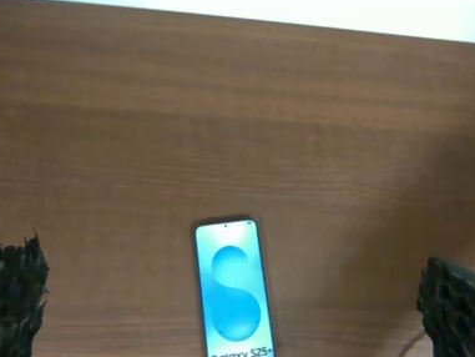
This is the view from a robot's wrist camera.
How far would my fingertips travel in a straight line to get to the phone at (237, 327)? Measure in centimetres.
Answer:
Roughly 39.7 centimeters
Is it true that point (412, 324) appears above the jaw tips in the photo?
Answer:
No
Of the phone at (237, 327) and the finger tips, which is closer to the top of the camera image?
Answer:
The finger tips
